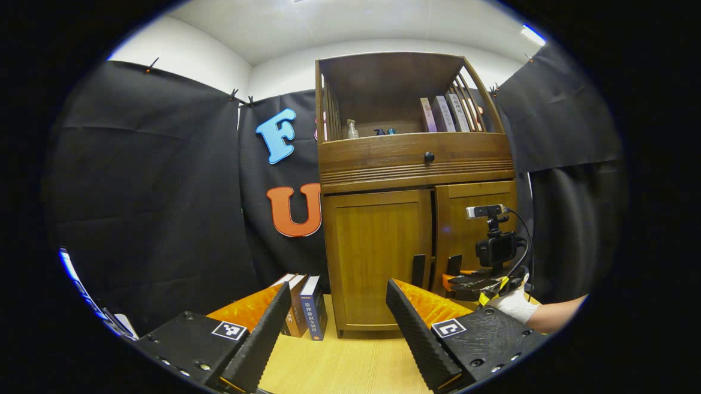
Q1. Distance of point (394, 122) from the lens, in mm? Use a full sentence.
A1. From where the picture was taken, point (394, 122) is about 798 millimeters away.

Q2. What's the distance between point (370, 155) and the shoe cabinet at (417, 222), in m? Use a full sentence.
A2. The straight-line distance between point (370, 155) and the shoe cabinet at (417, 222) is 0.215 meters.

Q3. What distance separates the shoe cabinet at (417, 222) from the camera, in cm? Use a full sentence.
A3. The shoe cabinet at (417, 222) has a depth from the camera of 44.0 centimeters.

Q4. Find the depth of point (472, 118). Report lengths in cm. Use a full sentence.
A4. The estimated depth of point (472, 118) from the camera is 55.4 centimeters.

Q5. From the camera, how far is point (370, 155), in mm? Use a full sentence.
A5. The distance between the lens and point (370, 155) is 456 millimeters.

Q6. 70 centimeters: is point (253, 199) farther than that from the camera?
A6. yes

